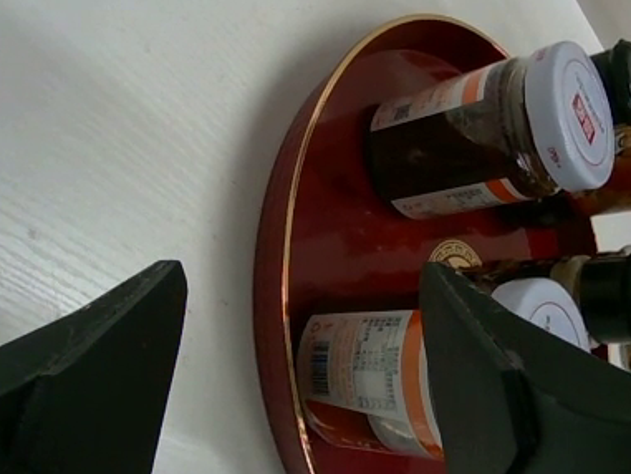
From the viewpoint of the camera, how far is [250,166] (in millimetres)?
256

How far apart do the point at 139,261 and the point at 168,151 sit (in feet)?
0.134

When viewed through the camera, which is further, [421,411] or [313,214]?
[313,214]

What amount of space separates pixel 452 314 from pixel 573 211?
298mm

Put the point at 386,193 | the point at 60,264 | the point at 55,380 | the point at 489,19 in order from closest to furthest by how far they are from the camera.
the point at 55,380
the point at 60,264
the point at 386,193
the point at 489,19

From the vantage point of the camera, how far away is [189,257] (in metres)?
0.231

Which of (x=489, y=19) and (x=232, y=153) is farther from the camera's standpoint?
(x=489, y=19)

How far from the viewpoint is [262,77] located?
0.267 metres

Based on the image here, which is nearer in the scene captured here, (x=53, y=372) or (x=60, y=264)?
(x=53, y=372)

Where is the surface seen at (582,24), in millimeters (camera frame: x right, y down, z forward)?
(236, -188, 557)

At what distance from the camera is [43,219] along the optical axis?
19.4 cm

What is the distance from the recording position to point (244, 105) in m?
0.258

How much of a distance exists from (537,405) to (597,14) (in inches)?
23.92

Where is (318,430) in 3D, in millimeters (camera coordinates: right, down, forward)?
(1, 75, 255)

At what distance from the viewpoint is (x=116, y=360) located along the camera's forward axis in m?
0.106

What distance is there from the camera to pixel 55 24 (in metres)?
0.203

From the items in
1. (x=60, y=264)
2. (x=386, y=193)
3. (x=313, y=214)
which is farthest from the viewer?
(x=386, y=193)

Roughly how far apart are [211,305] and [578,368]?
0.168 meters

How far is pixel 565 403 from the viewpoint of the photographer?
66 mm

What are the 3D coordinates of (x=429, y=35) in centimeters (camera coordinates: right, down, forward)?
(6.0, -10.6, 33.3)

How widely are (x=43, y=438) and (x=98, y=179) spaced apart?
0.140m

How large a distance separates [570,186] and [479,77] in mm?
58

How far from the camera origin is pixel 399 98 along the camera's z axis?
30.3 centimetres
